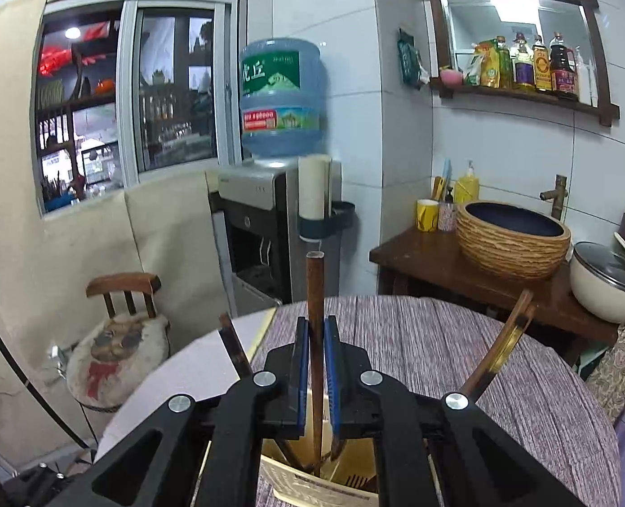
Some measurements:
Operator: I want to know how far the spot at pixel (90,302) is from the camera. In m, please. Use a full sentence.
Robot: The z-distance from the camera to the spot at pixel (90,302) is 0.676 m.
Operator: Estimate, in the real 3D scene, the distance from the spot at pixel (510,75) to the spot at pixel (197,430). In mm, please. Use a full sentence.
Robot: Measured point to point, the spot at pixel (510,75) and the spot at pixel (197,430) are 1113 mm apart.
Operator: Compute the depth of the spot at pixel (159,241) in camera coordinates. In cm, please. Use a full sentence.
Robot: The z-distance from the camera to the spot at pixel (159,241) is 83.5 cm.
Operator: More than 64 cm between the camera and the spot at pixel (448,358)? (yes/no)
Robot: no
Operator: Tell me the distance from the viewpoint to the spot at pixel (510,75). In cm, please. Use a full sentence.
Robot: Seen from the camera, the spot at pixel (510,75) lies at a depth of 61.1 cm.
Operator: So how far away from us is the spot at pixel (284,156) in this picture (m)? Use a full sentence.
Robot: Measured from the camera, the spot at pixel (284,156) is 0.809 m away.
